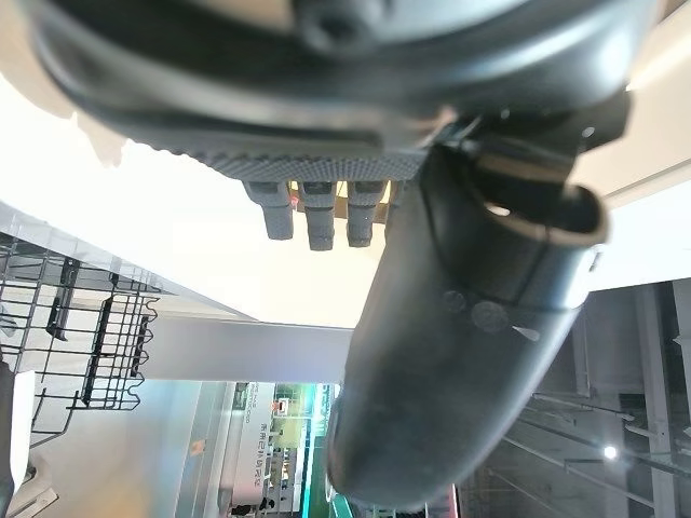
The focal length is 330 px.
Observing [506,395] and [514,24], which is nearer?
[514,24]

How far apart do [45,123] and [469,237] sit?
184 millimetres

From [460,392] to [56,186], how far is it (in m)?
0.19

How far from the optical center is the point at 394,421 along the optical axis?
79 millimetres

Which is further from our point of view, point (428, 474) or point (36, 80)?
point (36, 80)

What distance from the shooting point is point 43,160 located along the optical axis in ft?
0.47

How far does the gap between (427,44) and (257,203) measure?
7.8 cm

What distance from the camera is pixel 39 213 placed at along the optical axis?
145 millimetres

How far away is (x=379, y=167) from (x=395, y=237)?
1.5cm

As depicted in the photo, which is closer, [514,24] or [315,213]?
[514,24]

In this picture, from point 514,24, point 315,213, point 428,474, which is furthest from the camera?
point 315,213

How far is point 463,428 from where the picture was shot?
7.4 cm

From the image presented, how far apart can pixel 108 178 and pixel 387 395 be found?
0.21 meters

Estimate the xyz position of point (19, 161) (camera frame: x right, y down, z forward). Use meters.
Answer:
(-0.135, -0.045, 0.131)

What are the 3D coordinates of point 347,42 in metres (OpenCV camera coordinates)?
(-0.002, -0.031, 0.044)

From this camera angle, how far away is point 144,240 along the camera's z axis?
9.30 inches

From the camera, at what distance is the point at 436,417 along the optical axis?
0.07 metres

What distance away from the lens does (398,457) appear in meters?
0.09

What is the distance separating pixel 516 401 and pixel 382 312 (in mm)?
32

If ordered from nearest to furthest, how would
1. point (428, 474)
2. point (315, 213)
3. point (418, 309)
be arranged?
point (418, 309) → point (428, 474) → point (315, 213)

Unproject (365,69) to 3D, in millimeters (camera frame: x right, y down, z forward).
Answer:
(1, -29, 47)

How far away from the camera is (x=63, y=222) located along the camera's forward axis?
16.1cm

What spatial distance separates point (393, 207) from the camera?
0.312 feet
